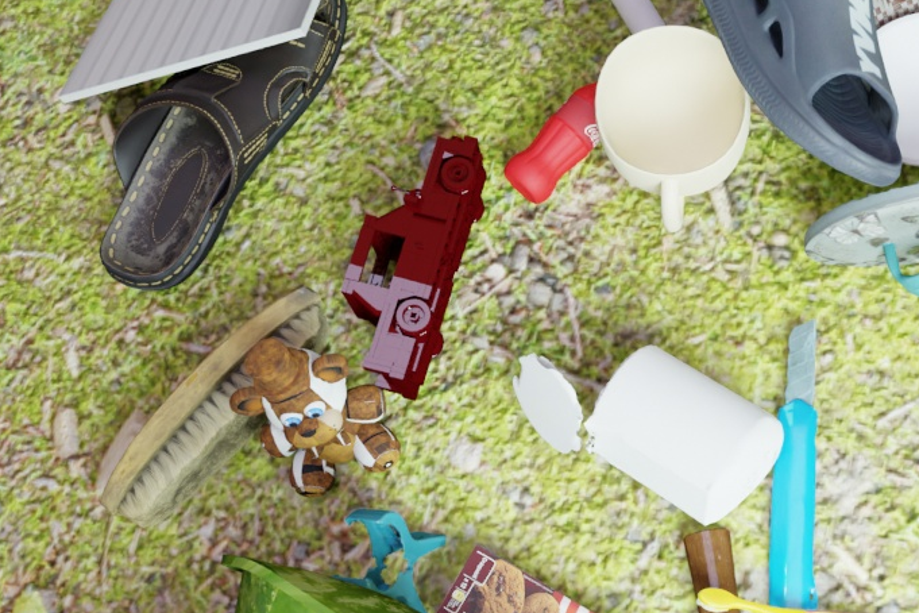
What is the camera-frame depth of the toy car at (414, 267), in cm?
81.9
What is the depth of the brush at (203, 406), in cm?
82.0
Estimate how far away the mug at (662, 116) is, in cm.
79.8
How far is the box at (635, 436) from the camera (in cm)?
75.5
